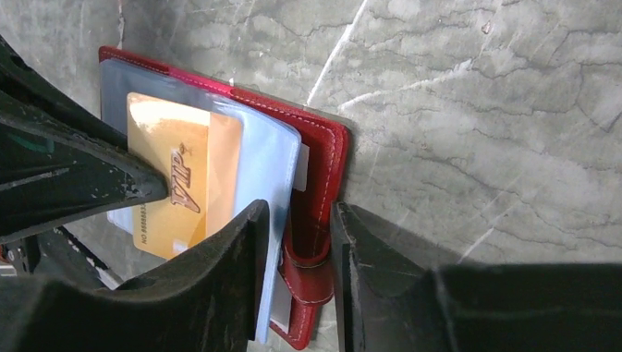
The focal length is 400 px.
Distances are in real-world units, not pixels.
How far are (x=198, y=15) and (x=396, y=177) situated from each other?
0.11 metres

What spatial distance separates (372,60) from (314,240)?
0.07m

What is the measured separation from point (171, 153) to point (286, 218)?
6.2 cm

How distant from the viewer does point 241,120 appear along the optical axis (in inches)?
6.34

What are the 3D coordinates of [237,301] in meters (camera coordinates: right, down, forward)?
(-0.018, 0.031, 0.099)

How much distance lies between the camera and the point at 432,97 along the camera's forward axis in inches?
4.77

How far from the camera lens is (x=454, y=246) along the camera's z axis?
0.427 ft

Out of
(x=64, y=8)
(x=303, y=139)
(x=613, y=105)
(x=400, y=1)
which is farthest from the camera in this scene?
(x=64, y=8)

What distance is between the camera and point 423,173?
0.425 ft

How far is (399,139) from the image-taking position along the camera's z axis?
131 mm

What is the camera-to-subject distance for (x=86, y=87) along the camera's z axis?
9.55 inches

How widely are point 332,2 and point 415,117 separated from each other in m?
0.05

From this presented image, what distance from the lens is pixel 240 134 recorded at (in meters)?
0.16

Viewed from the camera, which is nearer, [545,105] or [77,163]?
[545,105]

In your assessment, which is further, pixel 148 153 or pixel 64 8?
pixel 64 8

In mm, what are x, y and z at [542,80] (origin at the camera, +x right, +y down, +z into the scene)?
(61, -25, 103)

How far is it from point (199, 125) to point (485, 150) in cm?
11.1

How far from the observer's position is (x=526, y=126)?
0.11 m

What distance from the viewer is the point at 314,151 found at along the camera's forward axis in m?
0.15

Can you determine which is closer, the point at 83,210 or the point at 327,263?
the point at 327,263

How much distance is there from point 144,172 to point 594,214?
0.546 ft

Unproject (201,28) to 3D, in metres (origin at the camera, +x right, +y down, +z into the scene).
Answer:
(-0.047, -0.064, 0.171)

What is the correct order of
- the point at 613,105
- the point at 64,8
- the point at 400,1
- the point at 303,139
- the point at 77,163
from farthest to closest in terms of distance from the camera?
the point at 64,8 > the point at 77,163 > the point at 303,139 > the point at 400,1 > the point at 613,105
